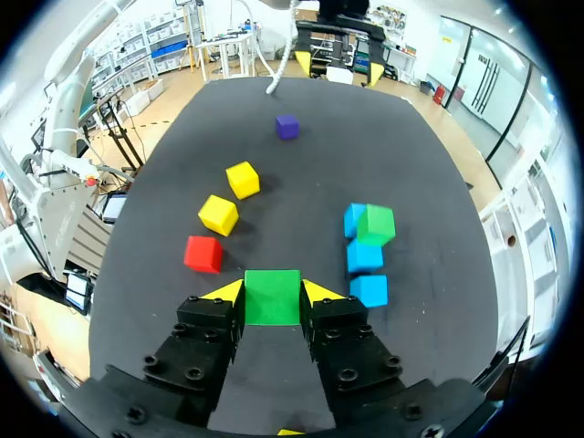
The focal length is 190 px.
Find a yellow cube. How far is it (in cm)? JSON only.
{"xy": [217, 214], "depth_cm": 19.8}
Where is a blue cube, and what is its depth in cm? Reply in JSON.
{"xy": [363, 257], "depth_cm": 17.6}
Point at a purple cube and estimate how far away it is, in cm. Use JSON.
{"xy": [286, 123], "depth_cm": 29.2}
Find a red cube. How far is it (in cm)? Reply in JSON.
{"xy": [203, 255], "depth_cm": 17.5}
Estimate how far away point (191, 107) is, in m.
0.39
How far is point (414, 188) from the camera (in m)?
0.26
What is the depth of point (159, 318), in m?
0.16
